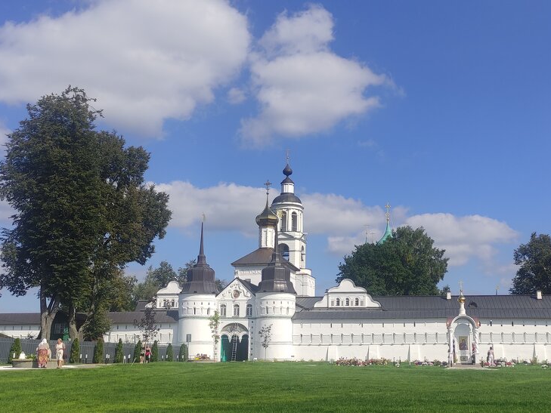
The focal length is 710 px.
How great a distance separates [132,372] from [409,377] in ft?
32.0

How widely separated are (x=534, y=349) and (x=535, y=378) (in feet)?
117

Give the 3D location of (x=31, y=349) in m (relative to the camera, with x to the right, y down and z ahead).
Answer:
(-12.52, 7.36, 37.86)

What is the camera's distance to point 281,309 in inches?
2407

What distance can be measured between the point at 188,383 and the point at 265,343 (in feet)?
135

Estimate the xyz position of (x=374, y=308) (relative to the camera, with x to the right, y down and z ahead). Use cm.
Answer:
(872, 900, 6245)

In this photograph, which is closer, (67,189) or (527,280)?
(67,189)

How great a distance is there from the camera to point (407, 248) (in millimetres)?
77681

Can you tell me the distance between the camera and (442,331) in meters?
58.8

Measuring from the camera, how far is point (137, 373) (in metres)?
25.4

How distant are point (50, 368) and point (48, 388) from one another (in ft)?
36.5

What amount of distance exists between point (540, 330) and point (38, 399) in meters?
51.1

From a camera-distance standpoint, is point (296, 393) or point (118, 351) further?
point (118, 351)

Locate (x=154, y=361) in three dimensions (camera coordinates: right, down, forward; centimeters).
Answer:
(-834, 1075, 5032)

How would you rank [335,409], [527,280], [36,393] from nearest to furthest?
[335,409] → [36,393] → [527,280]

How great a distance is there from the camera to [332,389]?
58.5 feet

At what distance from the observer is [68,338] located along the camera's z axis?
138ft

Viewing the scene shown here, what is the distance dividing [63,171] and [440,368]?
21803mm

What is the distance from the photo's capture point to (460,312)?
162 ft

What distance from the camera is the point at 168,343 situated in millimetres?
64864

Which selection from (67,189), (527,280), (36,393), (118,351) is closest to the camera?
(36,393)

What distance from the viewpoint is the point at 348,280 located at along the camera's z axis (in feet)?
214

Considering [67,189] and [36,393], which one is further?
[67,189]
